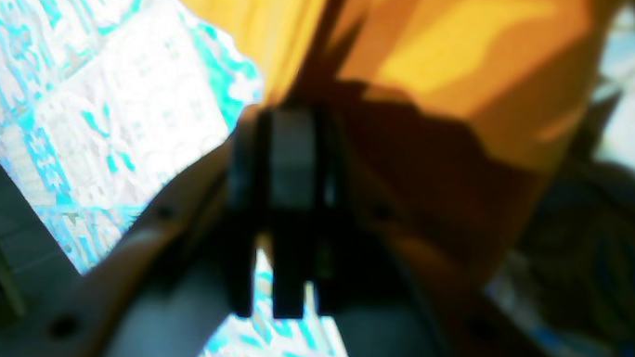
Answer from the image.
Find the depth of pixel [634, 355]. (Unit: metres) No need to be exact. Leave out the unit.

0.12

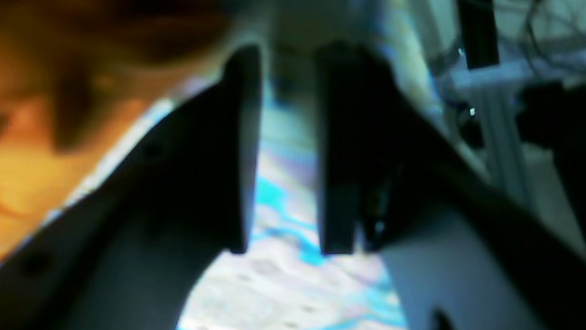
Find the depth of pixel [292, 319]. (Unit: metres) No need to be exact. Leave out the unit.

0.26

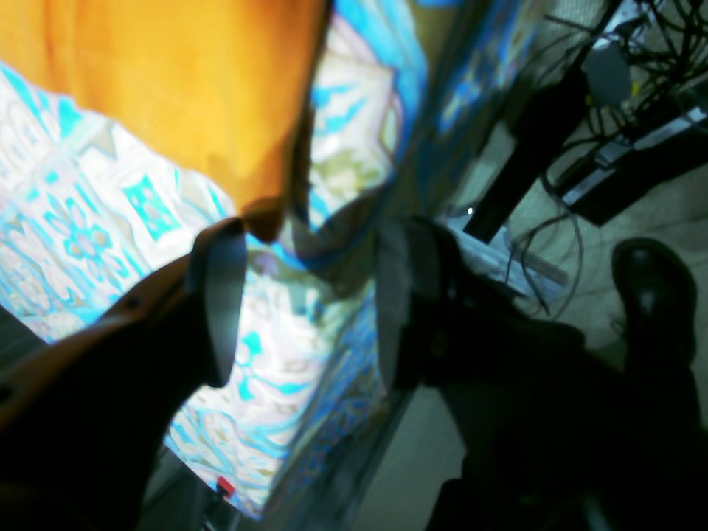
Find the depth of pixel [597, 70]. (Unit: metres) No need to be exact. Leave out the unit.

0.63

